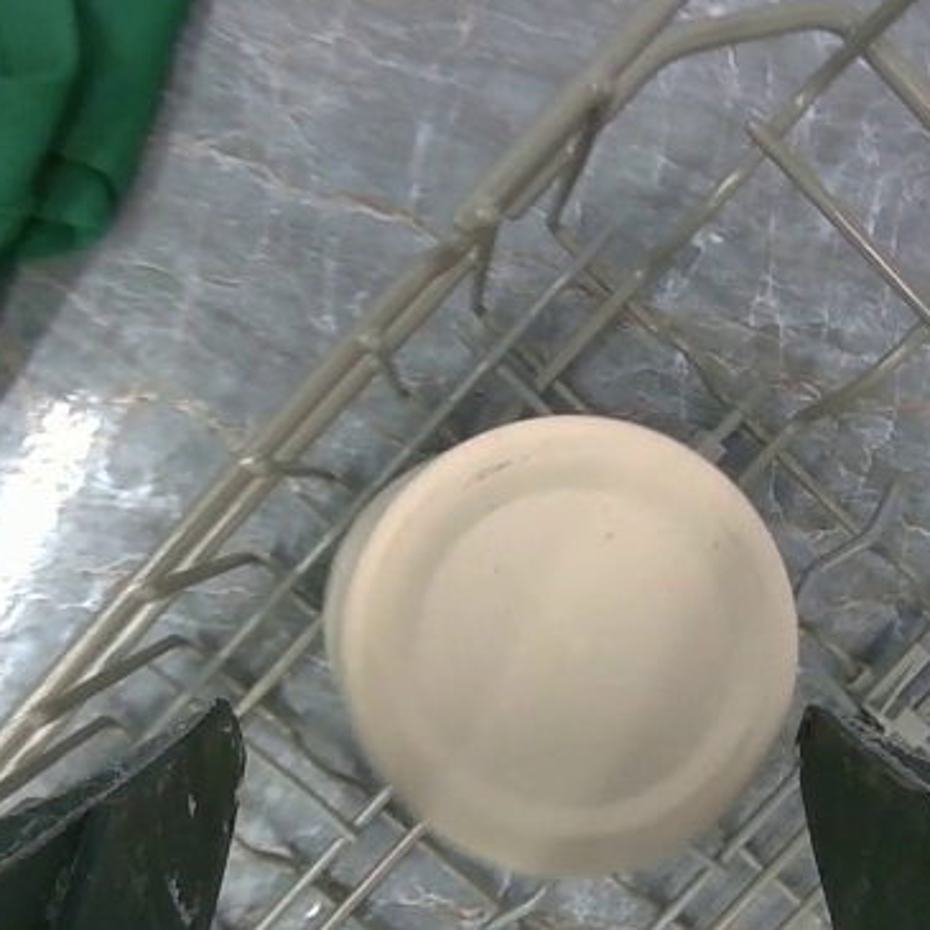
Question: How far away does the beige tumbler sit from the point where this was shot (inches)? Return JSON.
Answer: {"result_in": 5.2}

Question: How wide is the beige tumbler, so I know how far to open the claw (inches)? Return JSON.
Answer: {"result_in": 2.4}

